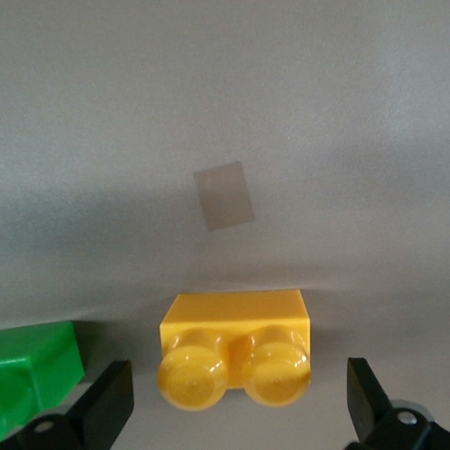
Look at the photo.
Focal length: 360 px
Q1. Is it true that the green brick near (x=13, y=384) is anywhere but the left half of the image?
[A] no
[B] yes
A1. A

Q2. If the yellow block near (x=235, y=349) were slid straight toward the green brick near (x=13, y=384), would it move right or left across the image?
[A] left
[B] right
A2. A

